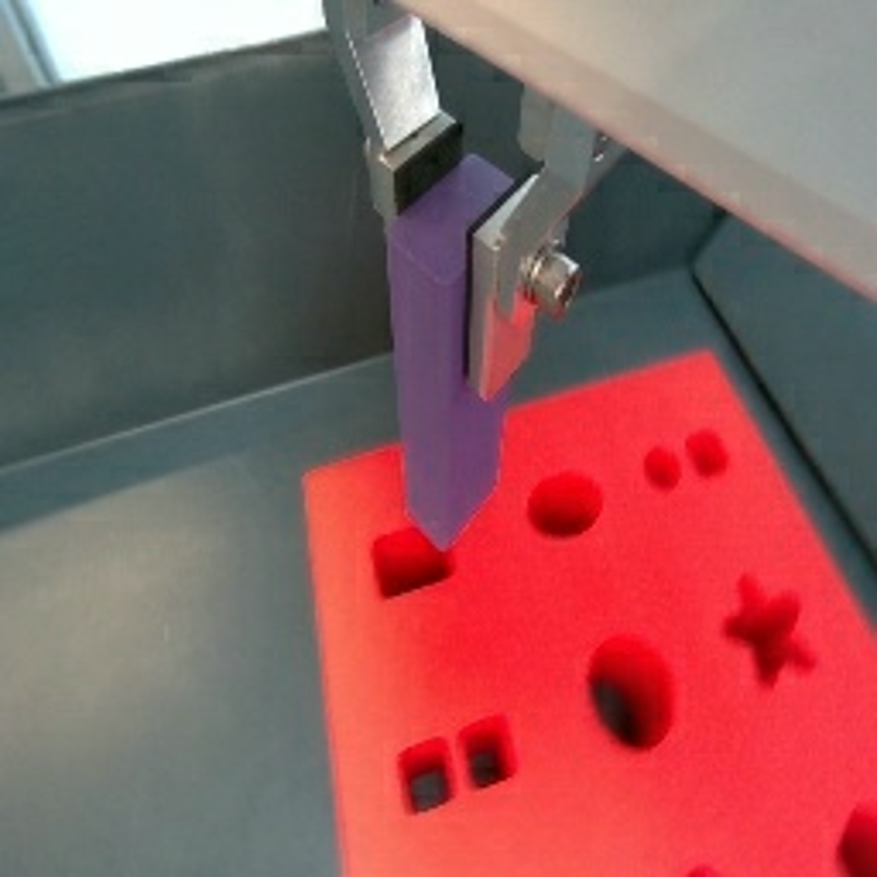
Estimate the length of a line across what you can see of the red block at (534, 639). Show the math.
Actual size ~ 23.0 cm
Endpoints: (325, 661), (853, 608)
Size in the image = sqrt((853 - 325)**2 + (661 - 608)**2) = 531 px
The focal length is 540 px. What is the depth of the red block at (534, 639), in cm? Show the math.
Depth = focal length * actual size / size in the image = 540 * 23.0 / 531 = 23.4 cm
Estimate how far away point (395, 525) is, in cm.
25.5
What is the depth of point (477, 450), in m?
0.176
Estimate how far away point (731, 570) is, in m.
0.240
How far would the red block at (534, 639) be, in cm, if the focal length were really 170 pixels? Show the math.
Depth = focal length * actual size / size in the image = 170 * 23.0 / 531 = 7.4 cm
